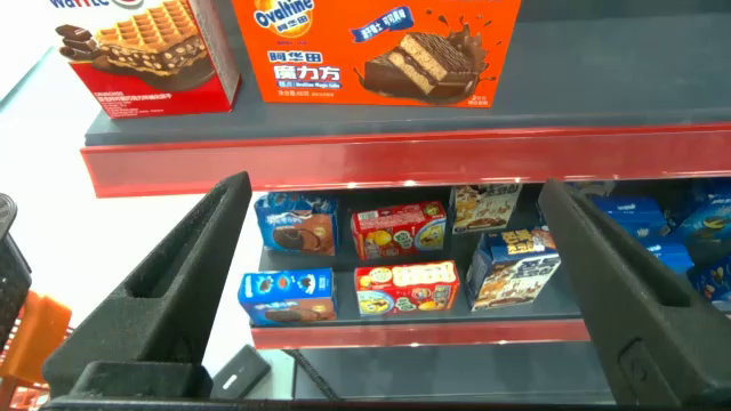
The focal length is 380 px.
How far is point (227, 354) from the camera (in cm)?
99.9
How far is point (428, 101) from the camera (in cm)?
24.5
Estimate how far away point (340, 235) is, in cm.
63.8
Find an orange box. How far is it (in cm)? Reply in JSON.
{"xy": [377, 50], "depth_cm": 21.7}
